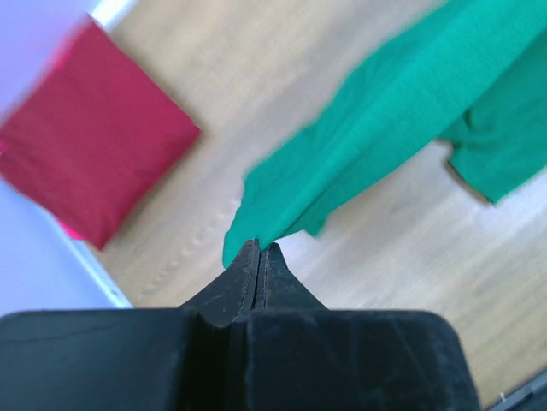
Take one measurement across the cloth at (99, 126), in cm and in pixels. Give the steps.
True span: about 21.9 cm
Edges: (36, 200), (145, 74)
Apparent span = sqrt((145 - 36)^2 + (200 - 74)^2) = 167 px
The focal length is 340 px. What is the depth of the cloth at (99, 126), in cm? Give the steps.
Distance from the camera = focal length * true span / apparent span = 340 * 21.9 / 167 = 44.6 cm
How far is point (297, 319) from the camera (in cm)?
3.3
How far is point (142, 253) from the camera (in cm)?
47.1
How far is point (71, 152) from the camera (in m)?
0.423
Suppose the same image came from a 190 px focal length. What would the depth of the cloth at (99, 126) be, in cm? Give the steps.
Distance from the camera = focal length * true span / apparent span = 190 * 21.9 / 167 = 24.9 cm
